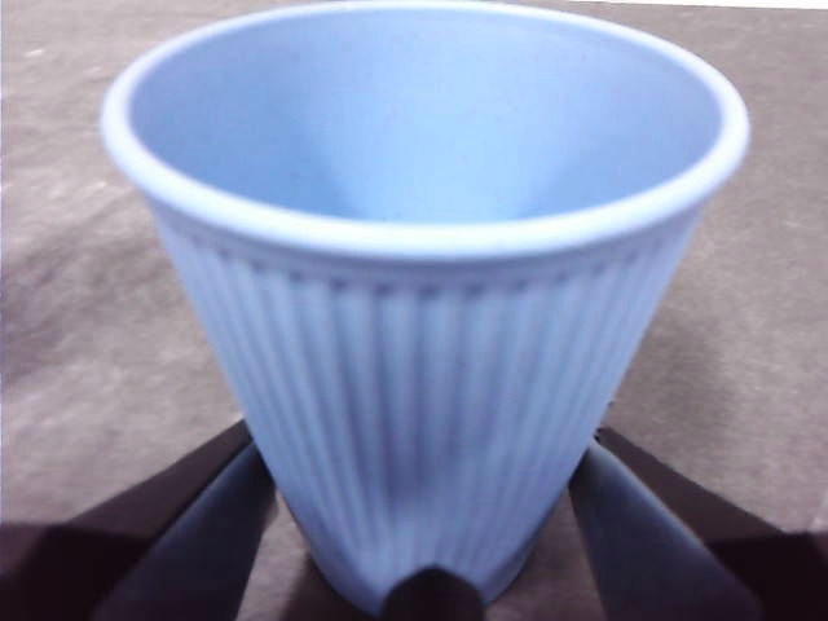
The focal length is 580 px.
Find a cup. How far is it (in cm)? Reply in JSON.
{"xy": [427, 207], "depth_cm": 12.1}
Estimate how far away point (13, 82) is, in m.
0.401
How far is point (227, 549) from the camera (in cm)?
10.0
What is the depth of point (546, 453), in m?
0.082
